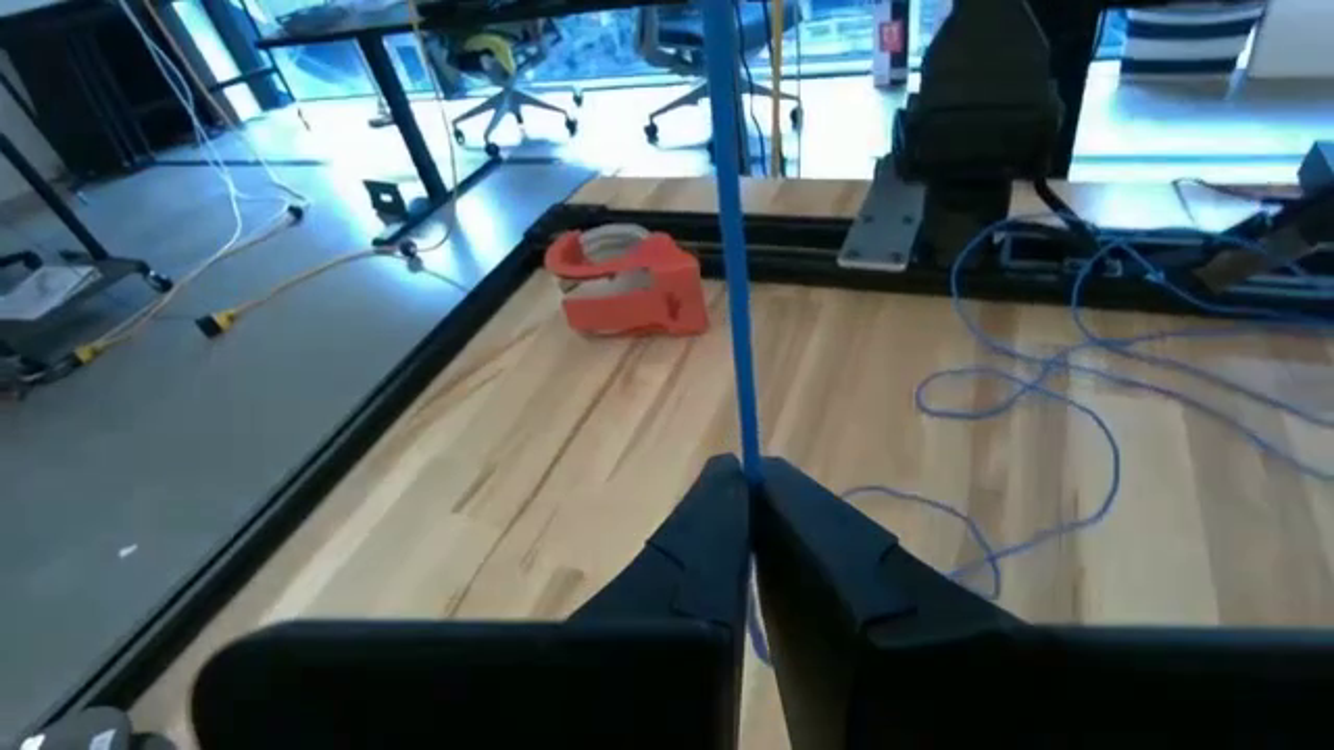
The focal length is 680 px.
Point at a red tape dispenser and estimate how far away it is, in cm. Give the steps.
Position in the image: (624, 286)
Opposite edges: (557, 281), (701, 278)
Span in the image = sqrt((701 - 557)^2 + (281 - 278)^2) = 144 px
Real span ≈ 11.1 cm
Depth = focal length * real span / span in the image = 680 * 11.1 / 144 = 52.4 cm
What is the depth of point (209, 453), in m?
1.869
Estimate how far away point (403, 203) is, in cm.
284.8
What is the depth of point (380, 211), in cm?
291.6
